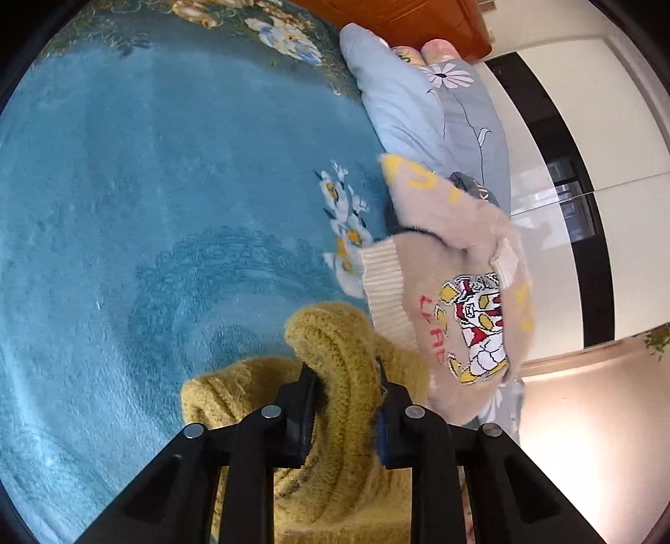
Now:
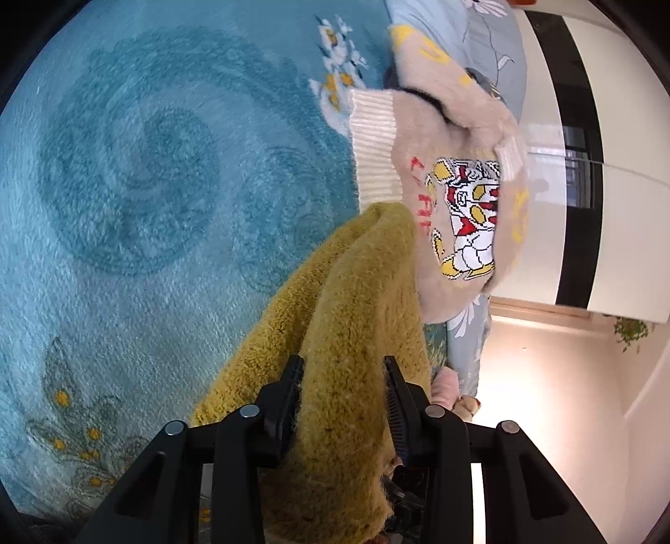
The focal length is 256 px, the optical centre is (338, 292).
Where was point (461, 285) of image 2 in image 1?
[481, 386]
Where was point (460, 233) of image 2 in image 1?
[473, 342]
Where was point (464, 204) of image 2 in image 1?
[472, 315]
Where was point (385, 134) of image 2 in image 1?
[394, 285]
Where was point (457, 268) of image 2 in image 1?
[475, 374]
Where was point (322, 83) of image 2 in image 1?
[334, 252]
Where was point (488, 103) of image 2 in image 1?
[479, 213]
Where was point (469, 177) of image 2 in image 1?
[473, 288]
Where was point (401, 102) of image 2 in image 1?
[403, 246]
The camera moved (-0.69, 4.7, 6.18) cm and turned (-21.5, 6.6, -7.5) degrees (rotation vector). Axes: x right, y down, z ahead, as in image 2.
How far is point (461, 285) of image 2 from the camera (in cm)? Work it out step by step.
Match in image 1: (481, 386)
Lens distortion: too large to triangulate
Depth by eye ~ 34.9 cm
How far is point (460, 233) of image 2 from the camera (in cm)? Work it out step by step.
Match in image 1: (473, 342)
Lens distortion: too large to triangulate
Depth by eye ~ 32.9 cm
